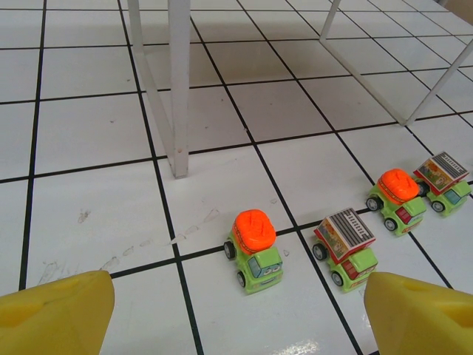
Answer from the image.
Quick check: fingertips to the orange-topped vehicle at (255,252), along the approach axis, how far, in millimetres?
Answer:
85
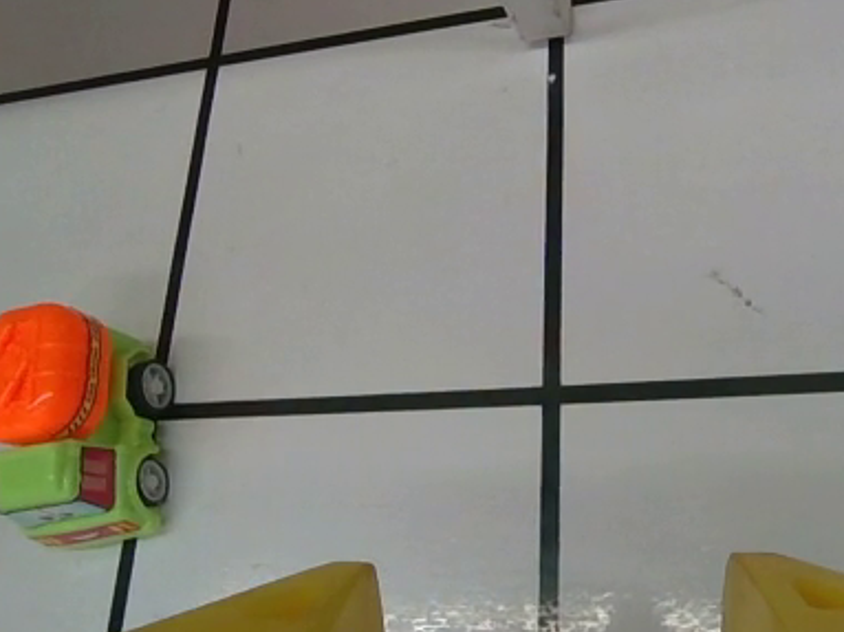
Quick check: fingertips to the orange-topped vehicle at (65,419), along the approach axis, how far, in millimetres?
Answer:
79
